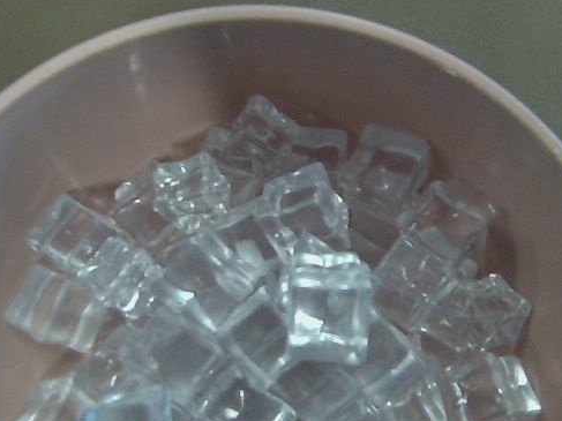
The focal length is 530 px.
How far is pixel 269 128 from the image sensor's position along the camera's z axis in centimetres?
17.8

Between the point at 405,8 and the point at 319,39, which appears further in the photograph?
the point at 405,8

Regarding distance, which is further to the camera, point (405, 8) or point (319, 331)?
point (405, 8)

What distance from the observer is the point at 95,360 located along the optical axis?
18.0cm

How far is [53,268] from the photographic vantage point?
181 mm

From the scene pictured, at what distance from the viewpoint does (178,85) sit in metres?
0.155

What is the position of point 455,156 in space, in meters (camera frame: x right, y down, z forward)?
(0.053, -0.017, 0.162)

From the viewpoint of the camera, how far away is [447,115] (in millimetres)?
146

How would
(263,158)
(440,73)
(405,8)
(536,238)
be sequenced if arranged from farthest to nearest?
(405,8) → (263,158) → (536,238) → (440,73)

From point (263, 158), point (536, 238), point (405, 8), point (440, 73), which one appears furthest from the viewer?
point (405, 8)

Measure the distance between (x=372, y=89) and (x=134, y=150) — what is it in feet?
0.265

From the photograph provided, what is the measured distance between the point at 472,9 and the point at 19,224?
190 mm

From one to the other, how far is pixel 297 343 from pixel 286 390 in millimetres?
44

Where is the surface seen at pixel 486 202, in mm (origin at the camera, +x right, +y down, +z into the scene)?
(65, -3, 166)

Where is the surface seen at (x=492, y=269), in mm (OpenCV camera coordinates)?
(71, 20, 177)

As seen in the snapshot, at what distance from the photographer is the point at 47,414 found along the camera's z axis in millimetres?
181

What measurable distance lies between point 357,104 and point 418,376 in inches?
3.52

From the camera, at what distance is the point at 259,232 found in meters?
0.172

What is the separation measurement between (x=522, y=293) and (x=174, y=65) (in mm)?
129

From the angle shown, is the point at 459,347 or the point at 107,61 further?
the point at 459,347

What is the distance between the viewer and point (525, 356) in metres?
0.174

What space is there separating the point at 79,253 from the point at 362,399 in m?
0.103

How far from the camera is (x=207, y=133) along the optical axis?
185 millimetres
